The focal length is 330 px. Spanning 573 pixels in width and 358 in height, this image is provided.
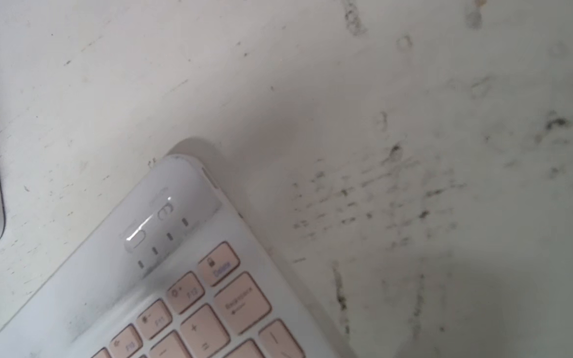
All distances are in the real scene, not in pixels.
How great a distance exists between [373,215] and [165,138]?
7.7 cm

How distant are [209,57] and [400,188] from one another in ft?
0.250

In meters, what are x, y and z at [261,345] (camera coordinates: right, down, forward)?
(-0.008, 0.048, 0.099)

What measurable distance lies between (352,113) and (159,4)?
84mm

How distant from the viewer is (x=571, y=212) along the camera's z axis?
97 millimetres

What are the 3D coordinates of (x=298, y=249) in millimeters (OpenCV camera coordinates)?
(3, 21, 108)

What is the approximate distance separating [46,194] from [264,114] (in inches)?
4.17

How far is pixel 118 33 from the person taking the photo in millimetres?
129

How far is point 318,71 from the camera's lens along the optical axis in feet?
0.366

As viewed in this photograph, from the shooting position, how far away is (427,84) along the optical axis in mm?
105

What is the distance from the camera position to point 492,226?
0.326 feet

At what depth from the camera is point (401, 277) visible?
102 mm

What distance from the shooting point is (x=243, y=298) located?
0.101 m

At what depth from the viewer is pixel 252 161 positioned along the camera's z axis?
0.114 meters

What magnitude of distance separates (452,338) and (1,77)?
8.28 inches

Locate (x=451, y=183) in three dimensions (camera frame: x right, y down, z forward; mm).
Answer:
(43, 2, 102)

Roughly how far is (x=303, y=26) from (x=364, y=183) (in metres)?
0.051

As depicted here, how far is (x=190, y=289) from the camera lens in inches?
4.08
